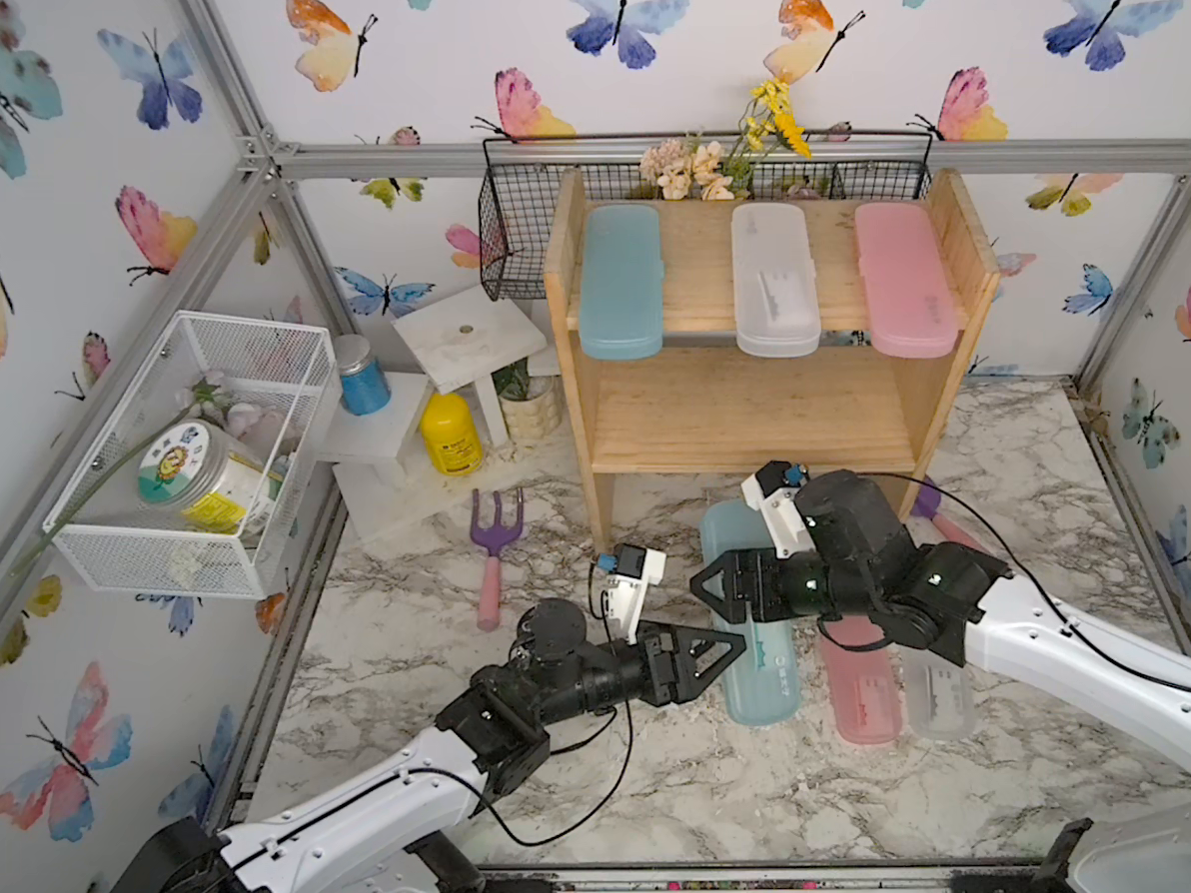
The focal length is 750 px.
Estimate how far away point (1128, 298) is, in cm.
112.0
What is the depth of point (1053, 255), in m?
1.085
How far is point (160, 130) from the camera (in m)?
0.809
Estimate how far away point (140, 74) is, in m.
0.778
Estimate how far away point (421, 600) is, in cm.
98.9
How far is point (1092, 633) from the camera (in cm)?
50.1
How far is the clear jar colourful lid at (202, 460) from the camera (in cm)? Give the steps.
Opposite edges: (201, 499), (203, 422)
True size ≈ 7.0 cm
Size in the image = √((203 - 201)² + (499 - 422)²) = 77 px
Distance from the camera = focal length · true size / size in the image = 750 · 7.0 / 77 = 68.2 cm
